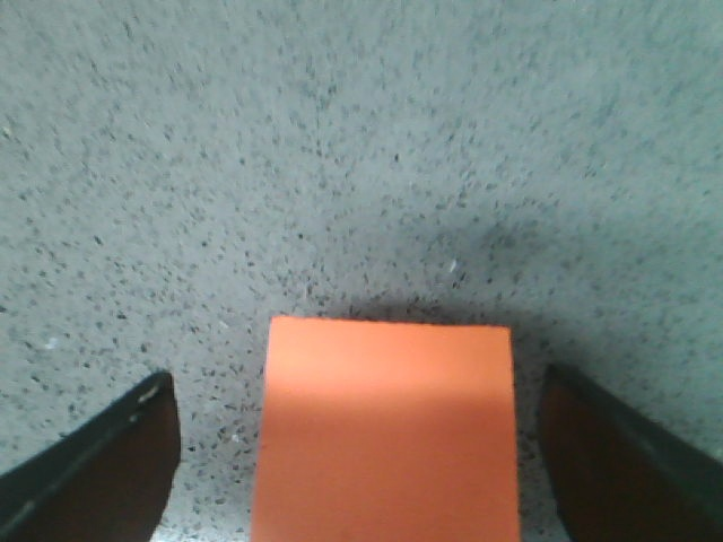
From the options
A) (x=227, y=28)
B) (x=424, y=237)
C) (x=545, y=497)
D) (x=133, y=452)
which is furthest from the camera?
(x=227, y=28)

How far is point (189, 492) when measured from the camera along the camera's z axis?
18.3 cm

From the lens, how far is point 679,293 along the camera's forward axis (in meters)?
0.211

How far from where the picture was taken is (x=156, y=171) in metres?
0.215

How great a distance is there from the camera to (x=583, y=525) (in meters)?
0.100

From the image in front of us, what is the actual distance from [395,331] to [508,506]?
47 mm

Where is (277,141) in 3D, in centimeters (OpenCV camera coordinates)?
(-3.2, -4.6, 22.1)

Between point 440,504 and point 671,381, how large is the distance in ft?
0.391

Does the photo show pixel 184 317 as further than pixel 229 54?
No

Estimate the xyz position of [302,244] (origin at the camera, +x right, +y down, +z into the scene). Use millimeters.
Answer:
(-21, -5, 209)

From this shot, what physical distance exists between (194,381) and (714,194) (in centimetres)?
21.2

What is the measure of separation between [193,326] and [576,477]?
139 millimetres

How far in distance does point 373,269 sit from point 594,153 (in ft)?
0.337

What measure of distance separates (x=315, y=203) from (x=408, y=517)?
0.399ft

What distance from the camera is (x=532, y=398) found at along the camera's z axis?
197 millimetres

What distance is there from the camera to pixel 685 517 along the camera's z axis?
70 millimetres

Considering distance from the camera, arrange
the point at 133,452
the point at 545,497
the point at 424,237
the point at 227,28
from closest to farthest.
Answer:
1. the point at 133,452
2. the point at 545,497
3. the point at 424,237
4. the point at 227,28

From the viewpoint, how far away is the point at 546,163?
224 mm

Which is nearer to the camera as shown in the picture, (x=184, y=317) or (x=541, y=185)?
(x=184, y=317)

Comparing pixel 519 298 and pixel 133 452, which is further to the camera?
pixel 519 298

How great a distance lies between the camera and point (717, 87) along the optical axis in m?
0.238

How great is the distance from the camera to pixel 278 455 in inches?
5.11

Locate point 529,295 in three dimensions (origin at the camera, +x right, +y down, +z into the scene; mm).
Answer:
(64, 14, 208)
